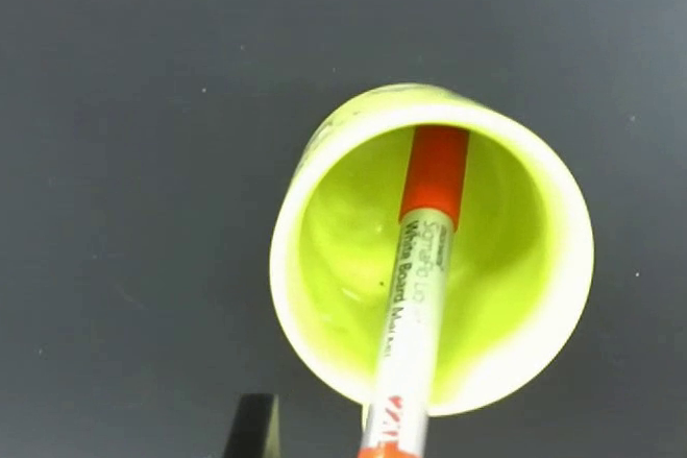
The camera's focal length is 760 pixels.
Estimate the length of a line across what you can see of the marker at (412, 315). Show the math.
True span ~ 1.6 cm
Endpoints: (387, 312), (441, 320)
Apparent span = sqrt((441 - 387)**2 + (320 - 312)**2) = 55 px
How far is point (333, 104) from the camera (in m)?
0.277
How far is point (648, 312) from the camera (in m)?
0.308
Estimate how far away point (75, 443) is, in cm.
33.3
